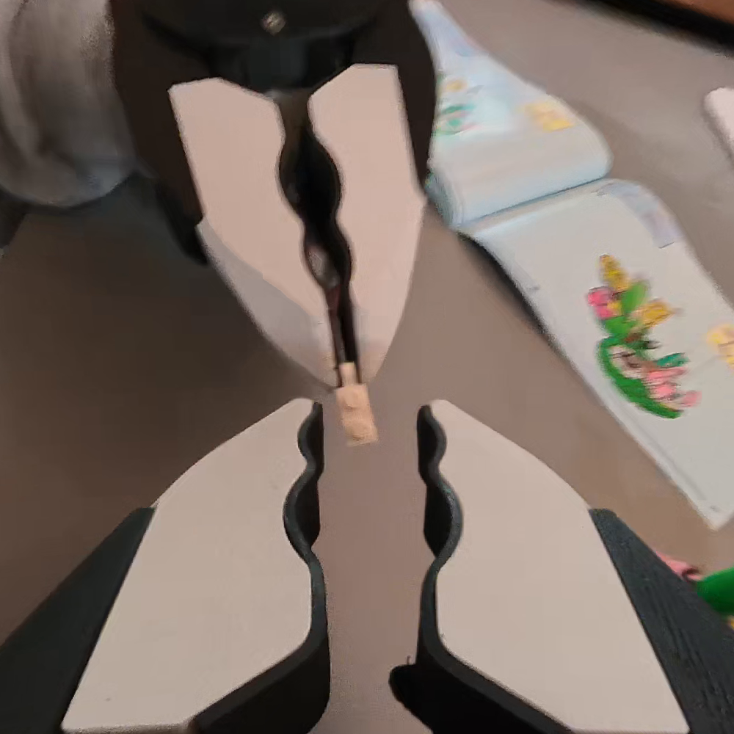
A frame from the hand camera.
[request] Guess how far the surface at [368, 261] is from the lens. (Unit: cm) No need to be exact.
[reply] About 16 cm.
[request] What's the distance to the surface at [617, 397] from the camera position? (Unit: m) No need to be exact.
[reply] About 0.28 m.
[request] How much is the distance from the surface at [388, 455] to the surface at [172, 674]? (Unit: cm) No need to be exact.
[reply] About 17 cm.
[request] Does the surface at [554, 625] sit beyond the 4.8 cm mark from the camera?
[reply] Yes.
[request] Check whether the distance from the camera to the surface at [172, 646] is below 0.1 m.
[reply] Yes.
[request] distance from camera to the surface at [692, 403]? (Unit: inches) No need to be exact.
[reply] About 11 in.
